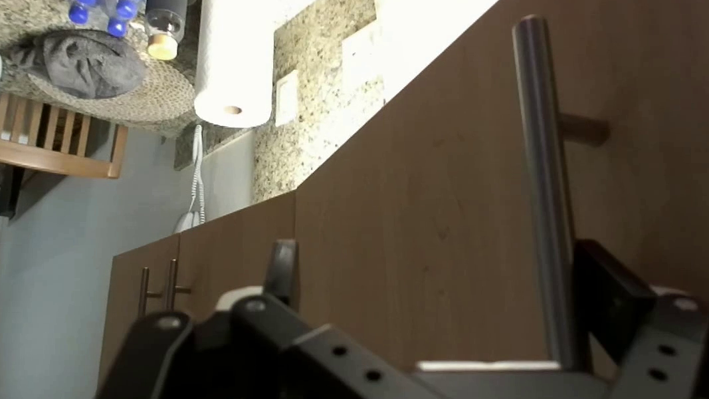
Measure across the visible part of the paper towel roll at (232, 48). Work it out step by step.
Physical span ≈ 15.1 cm
Opposite edges: (199, 47), (273, 50)
Span in the image = √((273 − 199)² + (50 − 47)²) = 74 px
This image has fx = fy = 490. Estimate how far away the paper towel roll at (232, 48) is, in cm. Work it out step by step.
Distance = focal length × physical span / span in the image = 490 × 15.1 / 74 = 100.0 cm
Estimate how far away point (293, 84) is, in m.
1.101
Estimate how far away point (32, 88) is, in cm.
123.1
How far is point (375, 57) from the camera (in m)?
0.911
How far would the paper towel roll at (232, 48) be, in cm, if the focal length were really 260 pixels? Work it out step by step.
Distance = focal length × physical span / span in the image = 260 × 15.1 / 74 = 53.1 cm
